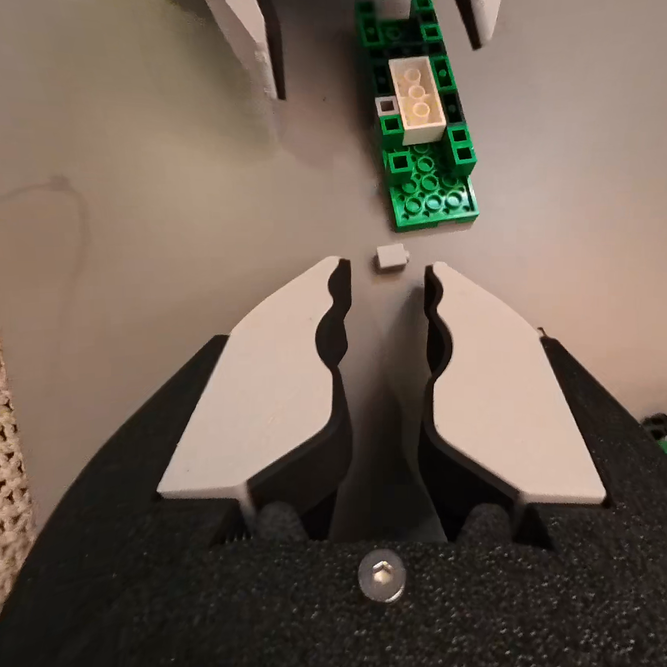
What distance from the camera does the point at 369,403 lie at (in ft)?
0.469

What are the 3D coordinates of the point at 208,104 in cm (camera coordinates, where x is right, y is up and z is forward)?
(-5.0, 9.5, 16.7)

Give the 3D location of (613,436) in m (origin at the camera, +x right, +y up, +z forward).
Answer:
(0.049, -0.018, 0.067)

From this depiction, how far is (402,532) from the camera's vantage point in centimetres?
13.5

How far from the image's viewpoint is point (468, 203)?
149 millimetres

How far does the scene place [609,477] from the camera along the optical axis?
0.062 meters

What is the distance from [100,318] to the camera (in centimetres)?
15.4

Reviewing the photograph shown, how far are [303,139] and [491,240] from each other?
87mm

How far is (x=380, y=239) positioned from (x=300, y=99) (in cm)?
7.1

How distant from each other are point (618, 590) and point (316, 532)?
3.95 inches

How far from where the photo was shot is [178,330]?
5.98 inches

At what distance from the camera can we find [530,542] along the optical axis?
63 mm

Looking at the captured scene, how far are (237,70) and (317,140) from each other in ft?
0.158

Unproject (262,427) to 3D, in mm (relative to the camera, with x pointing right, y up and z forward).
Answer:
(-12, -16, 76)

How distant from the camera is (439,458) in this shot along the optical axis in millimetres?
71

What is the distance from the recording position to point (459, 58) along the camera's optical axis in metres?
0.164

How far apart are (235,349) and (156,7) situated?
178mm
